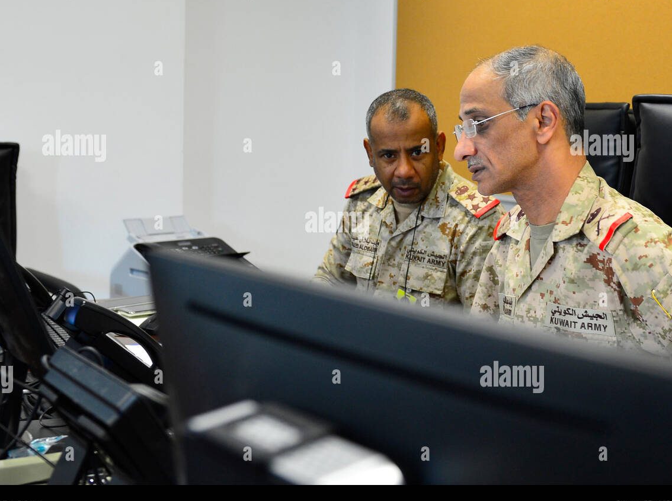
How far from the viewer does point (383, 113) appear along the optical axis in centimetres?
217

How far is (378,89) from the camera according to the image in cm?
425

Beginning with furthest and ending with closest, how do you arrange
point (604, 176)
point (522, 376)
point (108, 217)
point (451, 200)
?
point (108, 217), point (451, 200), point (604, 176), point (522, 376)

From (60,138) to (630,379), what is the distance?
3.44 m

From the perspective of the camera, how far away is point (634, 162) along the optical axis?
5.92ft

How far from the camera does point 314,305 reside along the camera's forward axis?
0.50 metres

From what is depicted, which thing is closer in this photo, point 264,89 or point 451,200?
point 451,200

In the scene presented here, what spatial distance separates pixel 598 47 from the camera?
9.64ft

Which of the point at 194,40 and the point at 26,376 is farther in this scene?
the point at 194,40

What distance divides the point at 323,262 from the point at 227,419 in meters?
1.98

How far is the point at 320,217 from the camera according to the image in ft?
14.3

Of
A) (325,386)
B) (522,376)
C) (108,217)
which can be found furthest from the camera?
(108,217)

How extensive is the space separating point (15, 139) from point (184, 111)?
90 cm

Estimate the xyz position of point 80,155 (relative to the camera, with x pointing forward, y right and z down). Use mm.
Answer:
(3504, -1250, -466)

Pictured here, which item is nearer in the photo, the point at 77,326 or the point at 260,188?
the point at 77,326

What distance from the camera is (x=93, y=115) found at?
349cm

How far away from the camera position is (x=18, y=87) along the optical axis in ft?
10.8

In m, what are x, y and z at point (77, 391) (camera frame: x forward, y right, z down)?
(0.66, -0.24, 0.13)

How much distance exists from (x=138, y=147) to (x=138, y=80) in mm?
329

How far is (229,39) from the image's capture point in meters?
3.98

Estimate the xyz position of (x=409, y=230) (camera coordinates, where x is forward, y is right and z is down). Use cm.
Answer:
(233, 24, -6)

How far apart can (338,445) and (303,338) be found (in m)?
0.08

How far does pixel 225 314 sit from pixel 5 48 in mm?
3192
